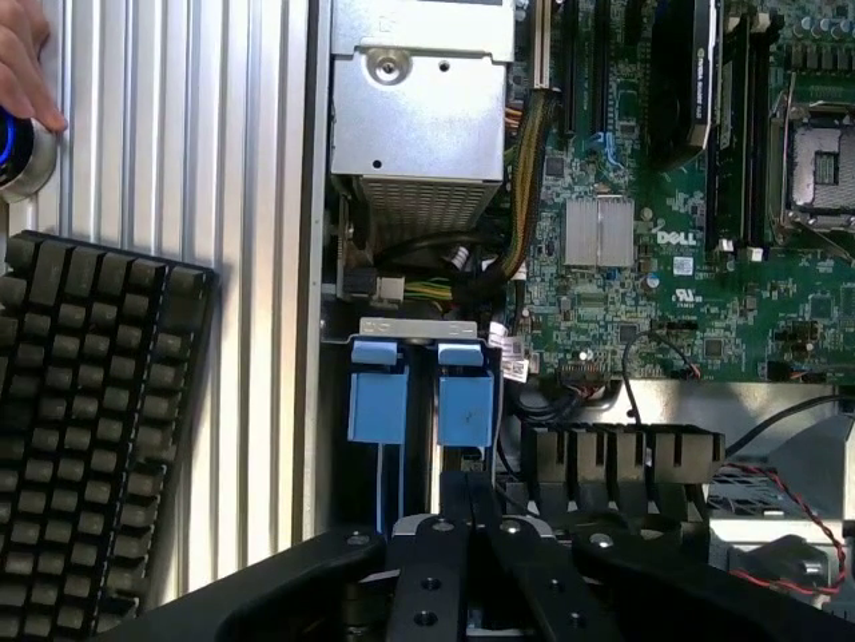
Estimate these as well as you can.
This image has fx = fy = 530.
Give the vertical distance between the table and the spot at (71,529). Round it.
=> 4 cm
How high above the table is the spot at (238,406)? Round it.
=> 0 cm
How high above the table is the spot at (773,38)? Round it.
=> 2 cm
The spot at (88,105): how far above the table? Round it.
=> 0 cm
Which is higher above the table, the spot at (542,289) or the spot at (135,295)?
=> The spot at (135,295)
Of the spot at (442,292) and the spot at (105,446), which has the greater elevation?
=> The spot at (442,292)
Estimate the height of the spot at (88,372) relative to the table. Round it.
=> 4 cm
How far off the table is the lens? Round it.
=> 36 cm
